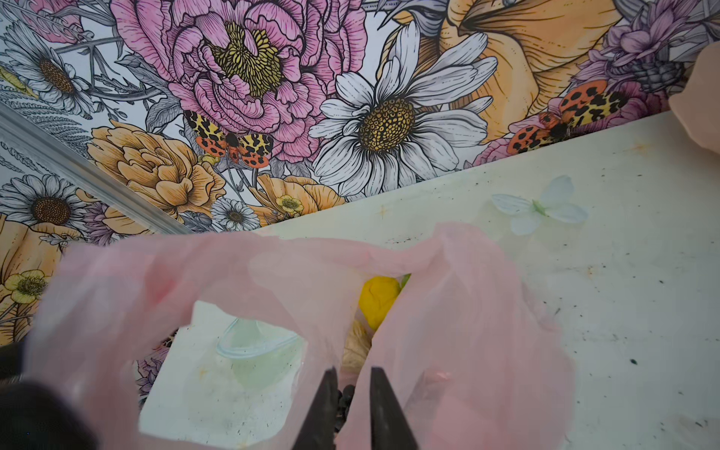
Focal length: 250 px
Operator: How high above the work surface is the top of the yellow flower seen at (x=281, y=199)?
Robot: 101 millimetres
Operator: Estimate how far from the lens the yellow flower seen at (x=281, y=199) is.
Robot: 596 millimetres
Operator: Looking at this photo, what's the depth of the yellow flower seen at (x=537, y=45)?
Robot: 326 millimetres
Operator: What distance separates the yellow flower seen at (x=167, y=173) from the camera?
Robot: 563 millimetres
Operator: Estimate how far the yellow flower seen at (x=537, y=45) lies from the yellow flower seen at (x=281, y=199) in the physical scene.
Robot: 511 millimetres
